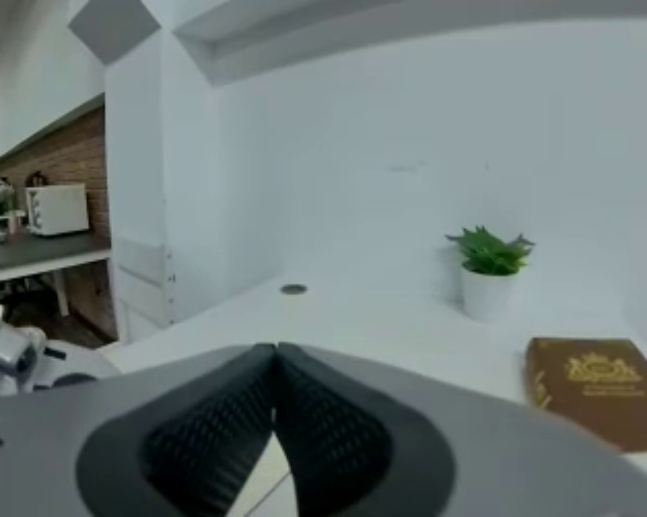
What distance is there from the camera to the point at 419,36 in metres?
0.57

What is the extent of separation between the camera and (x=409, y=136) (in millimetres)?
646

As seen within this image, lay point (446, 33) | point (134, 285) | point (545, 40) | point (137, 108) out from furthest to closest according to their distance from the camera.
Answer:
point (134, 285) > point (137, 108) > point (446, 33) > point (545, 40)

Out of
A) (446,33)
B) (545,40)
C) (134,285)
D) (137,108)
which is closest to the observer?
(545,40)

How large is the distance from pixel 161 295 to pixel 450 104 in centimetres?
90.7

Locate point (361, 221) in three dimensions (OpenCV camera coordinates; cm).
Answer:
(9.3, -8.7, 74.9)

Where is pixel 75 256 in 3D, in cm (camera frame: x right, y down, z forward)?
(-107.3, 3.7, 111.6)

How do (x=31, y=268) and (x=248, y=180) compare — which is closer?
(x=248, y=180)

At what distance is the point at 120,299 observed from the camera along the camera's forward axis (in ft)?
3.35

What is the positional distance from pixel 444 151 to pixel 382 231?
0.746 ft

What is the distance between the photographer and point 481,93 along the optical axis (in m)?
0.55

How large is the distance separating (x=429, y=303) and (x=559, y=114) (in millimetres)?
467

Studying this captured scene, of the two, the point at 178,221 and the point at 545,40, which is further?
the point at 178,221

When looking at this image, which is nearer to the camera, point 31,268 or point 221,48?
point 221,48

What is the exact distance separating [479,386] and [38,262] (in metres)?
1.48

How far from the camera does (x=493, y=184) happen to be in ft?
1.96

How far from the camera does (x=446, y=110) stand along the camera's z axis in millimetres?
595

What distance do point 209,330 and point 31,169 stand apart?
2.86 metres

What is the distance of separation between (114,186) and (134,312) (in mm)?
458

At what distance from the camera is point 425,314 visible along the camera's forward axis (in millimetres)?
648

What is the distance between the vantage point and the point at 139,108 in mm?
770

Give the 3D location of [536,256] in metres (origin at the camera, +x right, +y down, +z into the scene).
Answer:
(0.432, 0.011, 0.592)

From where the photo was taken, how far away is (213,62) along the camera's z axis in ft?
2.71
